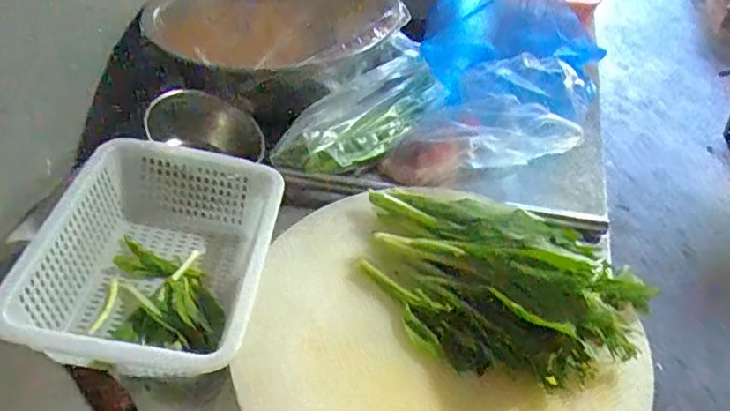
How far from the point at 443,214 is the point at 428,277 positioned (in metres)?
0.084

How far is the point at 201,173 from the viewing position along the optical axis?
0.746m

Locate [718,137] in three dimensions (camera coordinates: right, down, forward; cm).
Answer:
(142.7, -27.5, 240.0)

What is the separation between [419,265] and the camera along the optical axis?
65.1cm

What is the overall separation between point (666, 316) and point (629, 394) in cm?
149.8

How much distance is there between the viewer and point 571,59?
92.3 cm

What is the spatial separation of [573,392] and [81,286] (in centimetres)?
51.9

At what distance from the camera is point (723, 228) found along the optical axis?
2080mm

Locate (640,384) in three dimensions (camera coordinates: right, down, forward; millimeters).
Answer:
(255, 165, 552)

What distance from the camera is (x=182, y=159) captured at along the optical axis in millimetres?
732

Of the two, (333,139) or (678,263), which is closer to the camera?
(333,139)

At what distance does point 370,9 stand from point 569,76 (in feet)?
2.408

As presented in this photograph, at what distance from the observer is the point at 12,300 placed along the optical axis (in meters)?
0.553

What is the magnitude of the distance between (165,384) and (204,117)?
15.90 inches

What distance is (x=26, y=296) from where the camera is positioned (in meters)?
0.570

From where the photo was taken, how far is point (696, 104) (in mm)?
2523

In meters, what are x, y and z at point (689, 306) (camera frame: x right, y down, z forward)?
(1.013, 0.315, 1.857)

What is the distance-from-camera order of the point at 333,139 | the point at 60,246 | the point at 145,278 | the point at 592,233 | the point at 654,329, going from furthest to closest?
1. the point at 654,329
2. the point at 333,139
3. the point at 592,233
4. the point at 145,278
5. the point at 60,246

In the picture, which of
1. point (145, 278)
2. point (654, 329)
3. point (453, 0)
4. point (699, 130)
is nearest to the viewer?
point (145, 278)

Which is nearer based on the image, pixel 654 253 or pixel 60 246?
pixel 60 246

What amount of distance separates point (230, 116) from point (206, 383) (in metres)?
0.421

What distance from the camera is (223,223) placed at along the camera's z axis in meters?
0.782

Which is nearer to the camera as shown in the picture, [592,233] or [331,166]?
[592,233]
